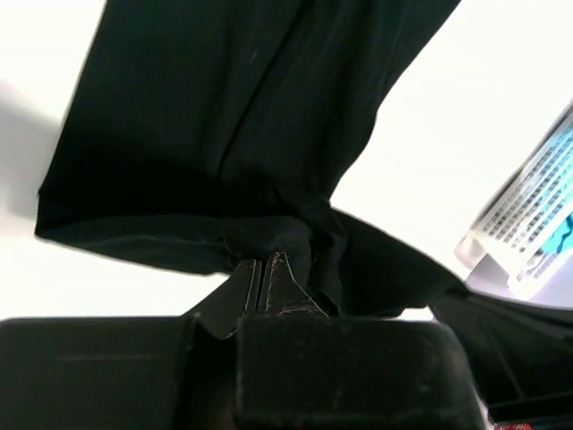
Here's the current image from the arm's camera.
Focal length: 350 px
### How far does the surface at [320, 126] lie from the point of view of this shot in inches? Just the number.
11.5

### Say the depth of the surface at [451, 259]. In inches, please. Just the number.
25.5

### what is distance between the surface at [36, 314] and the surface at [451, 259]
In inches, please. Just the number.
24.9

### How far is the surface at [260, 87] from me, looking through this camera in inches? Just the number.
9.8

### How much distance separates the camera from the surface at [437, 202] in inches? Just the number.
19.6

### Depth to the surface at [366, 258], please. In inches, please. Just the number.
10.1

